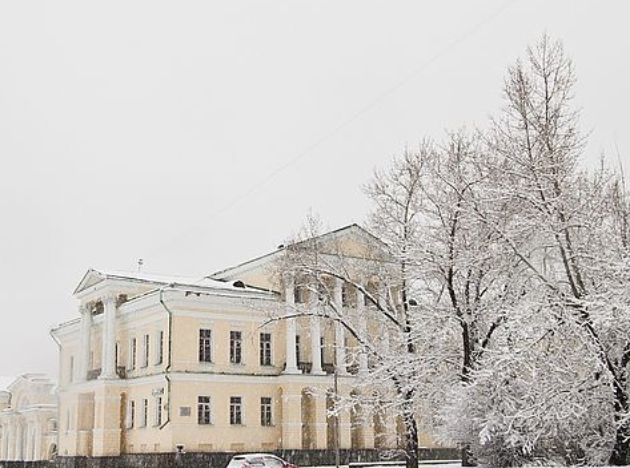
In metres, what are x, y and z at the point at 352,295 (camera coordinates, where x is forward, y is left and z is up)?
(50.76, -2.13, -3.58)

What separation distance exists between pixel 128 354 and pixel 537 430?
30665 mm

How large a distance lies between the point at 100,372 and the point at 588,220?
32.8 meters

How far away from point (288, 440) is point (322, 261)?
42.2 ft

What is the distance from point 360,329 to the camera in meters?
43.9

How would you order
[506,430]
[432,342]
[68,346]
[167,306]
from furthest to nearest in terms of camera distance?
1. [68,346]
2. [167,306]
3. [432,342]
4. [506,430]

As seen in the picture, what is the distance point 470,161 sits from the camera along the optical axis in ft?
111

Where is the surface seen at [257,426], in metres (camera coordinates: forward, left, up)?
(49.19, 3.23, -10.83)

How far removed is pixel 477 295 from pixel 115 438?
26.1m

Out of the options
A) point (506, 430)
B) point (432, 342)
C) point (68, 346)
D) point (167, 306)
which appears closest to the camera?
point (506, 430)

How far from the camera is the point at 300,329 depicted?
52114 mm

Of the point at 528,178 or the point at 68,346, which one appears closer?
the point at 528,178

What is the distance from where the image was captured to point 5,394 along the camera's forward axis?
218ft

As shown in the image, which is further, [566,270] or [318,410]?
[318,410]

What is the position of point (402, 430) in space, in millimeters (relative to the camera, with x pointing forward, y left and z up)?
(52820, -5266, -11814)

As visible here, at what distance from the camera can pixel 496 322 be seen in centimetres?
3254

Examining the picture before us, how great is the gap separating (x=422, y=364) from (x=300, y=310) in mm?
13007

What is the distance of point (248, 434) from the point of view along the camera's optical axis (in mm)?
48661

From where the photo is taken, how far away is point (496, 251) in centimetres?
3172

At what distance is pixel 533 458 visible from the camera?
28.5 meters

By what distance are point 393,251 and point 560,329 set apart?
9.87 meters

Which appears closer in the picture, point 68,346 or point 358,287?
point 358,287

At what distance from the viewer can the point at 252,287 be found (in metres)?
52.3
